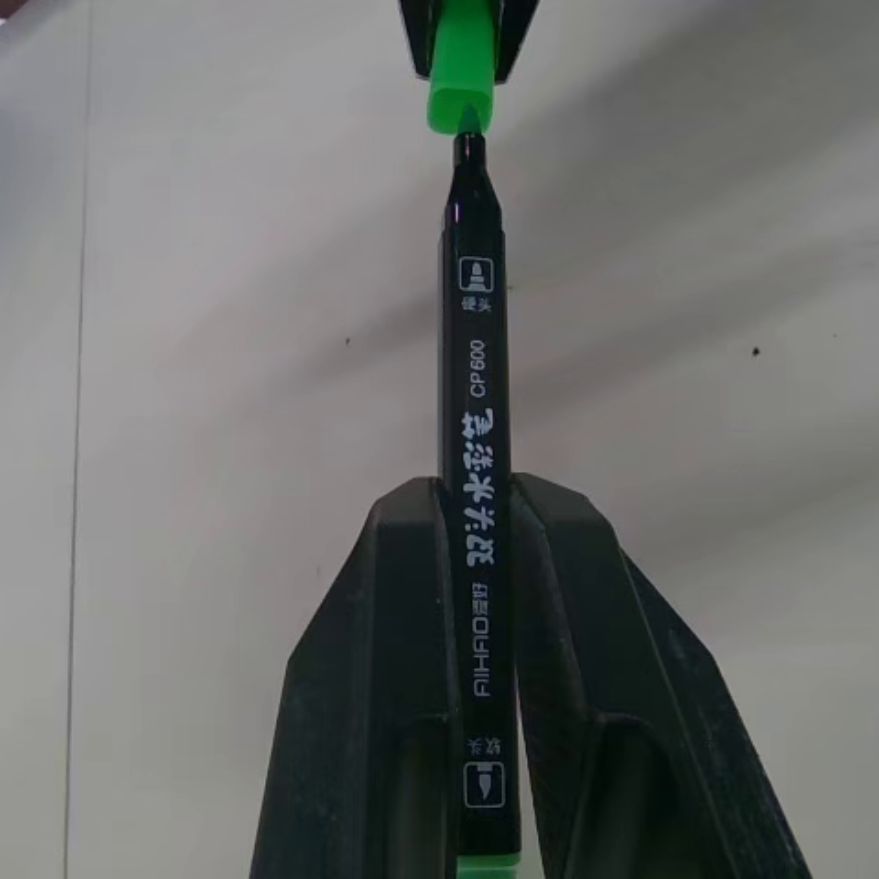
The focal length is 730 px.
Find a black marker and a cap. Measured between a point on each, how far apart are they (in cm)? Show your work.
Black marker: pixel (473, 405), depth ≈ 9.6 cm
Cap: pixel (460, 75), depth ≈ 11.1 cm
Offset in the image plane ≈ 5.2 cm
Depth offset = 11.1 - 9.6 = 1.5 cm
Distance = √(offset in the image plane² + depth offset²) = √(5.2² + 1.5²) = 5.4 cm
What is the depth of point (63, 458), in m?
0.289
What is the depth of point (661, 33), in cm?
20.1
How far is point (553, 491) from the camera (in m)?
0.089
